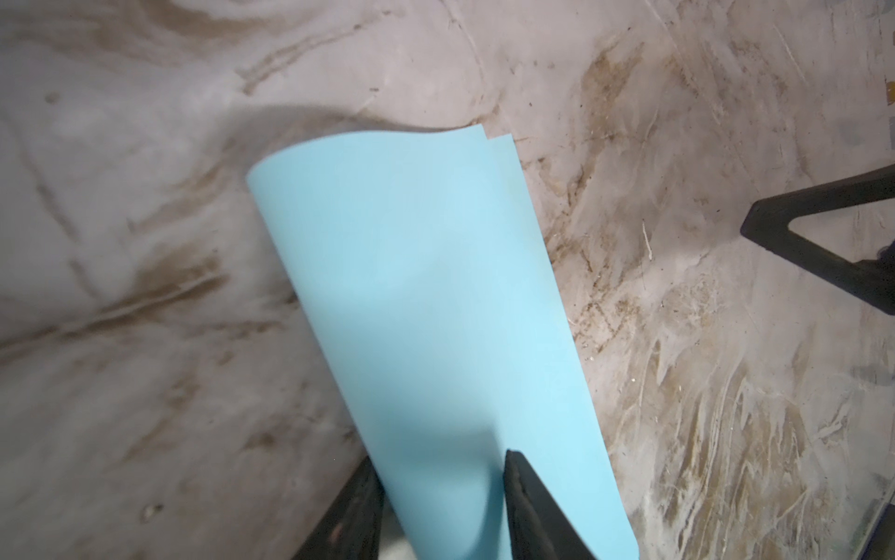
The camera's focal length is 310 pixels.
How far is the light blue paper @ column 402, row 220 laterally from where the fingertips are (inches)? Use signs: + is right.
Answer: -0.4
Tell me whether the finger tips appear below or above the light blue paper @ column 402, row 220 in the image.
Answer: Below.
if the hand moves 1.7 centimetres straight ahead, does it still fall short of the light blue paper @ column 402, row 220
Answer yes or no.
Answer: Yes.
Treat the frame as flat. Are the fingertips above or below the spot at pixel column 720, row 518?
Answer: Above.
